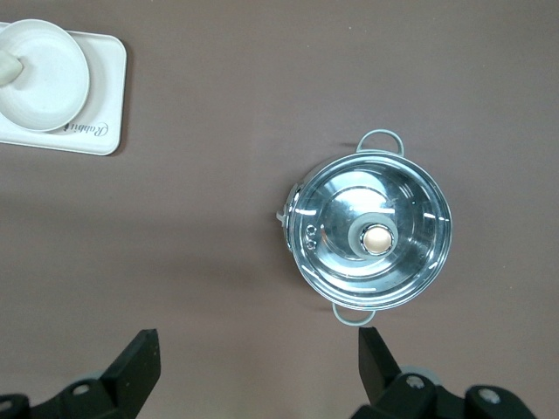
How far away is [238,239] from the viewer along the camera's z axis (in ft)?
2.14

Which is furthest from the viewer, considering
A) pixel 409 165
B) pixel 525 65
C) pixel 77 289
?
pixel 77 289

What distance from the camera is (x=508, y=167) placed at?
61.2 centimetres

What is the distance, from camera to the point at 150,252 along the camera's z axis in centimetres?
66.5

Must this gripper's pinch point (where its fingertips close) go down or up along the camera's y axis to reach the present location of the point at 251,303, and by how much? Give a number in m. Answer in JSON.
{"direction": "down", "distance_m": 0.122}

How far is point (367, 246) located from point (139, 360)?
36.9 centimetres

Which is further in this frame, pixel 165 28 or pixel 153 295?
pixel 153 295

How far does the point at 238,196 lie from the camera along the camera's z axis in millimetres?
645

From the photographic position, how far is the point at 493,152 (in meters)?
0.61

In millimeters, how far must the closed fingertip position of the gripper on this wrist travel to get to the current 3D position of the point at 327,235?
434

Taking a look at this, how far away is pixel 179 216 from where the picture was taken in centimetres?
65.5

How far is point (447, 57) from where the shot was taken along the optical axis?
599mm

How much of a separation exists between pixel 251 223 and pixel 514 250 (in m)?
0.50

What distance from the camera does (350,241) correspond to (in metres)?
0.48

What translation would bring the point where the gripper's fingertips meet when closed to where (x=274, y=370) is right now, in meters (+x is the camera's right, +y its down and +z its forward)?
(-0.003, 0.261, 0.511)

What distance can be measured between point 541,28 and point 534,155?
22.0cm

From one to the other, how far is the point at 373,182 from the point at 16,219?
69.9 cm

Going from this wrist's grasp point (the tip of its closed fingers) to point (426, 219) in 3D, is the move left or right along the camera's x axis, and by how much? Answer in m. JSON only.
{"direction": "right", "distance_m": 0.235}

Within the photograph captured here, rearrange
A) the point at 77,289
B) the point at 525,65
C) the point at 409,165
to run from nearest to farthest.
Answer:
1. the point at 409,165
2. the point at 525,65
3. the point at 77,289

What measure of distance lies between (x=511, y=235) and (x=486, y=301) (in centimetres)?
13.4

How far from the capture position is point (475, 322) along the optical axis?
0.64 meters

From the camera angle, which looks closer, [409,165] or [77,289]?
[409,165]

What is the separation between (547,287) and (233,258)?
596 millimetres

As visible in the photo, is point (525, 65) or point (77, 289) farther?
point (77, 289)

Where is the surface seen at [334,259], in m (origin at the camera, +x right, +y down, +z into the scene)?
(0.090, 0.084, 0.583)

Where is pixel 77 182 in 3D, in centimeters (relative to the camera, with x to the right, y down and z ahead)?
(-40.1, -5.5, 65.8)

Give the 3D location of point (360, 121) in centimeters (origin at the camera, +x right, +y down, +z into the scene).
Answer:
(14.4, -16.4, 61.9)
